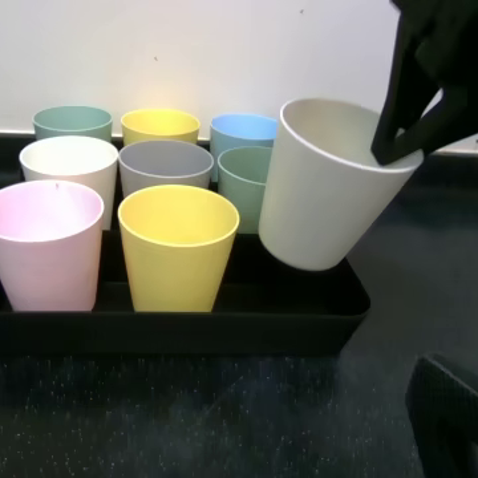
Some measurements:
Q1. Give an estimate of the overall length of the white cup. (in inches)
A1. around 3.9 in

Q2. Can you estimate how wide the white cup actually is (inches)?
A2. around 2.7 in

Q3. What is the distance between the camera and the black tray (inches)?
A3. around 10.5 in

